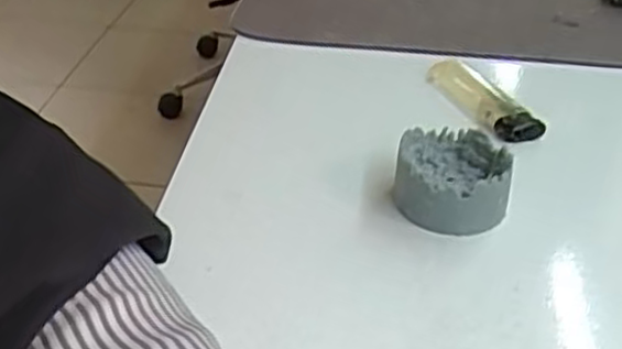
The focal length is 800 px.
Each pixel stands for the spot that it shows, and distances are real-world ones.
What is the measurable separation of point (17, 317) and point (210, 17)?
1.869 meters

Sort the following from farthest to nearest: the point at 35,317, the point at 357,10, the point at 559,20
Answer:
the point at 357,10 > the point at 559,20 > the point at 35,317

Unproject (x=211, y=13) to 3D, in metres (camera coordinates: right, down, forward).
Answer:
(-0.248, -0.403, 1.998)

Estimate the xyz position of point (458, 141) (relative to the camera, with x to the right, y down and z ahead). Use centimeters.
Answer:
(6.7, -1.5, 36.7)

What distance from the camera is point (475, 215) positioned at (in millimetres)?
335

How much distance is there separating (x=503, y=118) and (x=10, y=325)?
0.275 m

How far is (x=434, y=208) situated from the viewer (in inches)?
13.32

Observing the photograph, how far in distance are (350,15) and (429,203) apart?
0.297 metres

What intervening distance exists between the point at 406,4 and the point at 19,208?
15.25 inches

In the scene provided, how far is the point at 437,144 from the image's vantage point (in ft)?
1.222

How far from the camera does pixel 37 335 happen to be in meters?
0.206

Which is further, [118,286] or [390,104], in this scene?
[390,104]

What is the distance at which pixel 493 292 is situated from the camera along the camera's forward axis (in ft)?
1.052

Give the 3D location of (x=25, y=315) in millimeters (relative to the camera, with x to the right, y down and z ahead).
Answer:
(-74, 36, 208)

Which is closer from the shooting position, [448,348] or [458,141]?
[448,348]

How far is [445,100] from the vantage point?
17.76 inches

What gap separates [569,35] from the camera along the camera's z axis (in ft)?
1.804

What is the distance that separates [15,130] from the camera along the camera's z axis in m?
0.271

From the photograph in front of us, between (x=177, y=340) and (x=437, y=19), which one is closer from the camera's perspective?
(x=177, y=340)

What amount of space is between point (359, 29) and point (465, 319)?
342 millimetres

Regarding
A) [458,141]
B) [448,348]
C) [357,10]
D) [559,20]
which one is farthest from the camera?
[357,10]

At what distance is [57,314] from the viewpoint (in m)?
0.210
